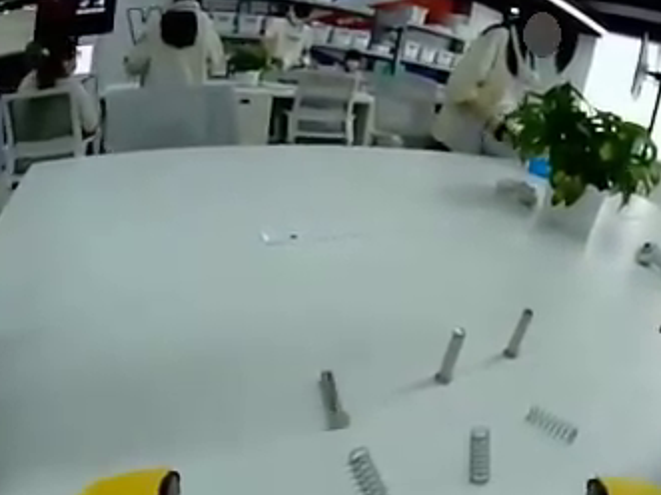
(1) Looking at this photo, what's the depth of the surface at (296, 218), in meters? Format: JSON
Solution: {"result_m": 0.700}
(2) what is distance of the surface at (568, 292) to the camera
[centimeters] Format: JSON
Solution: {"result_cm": 58.2}
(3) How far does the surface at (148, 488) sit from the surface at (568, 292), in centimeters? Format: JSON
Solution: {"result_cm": 64.8}
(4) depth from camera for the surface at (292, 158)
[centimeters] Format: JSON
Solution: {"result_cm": 108.4}
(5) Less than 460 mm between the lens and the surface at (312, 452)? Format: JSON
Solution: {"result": true}
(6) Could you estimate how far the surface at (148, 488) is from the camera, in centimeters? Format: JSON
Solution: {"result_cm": 8.6}
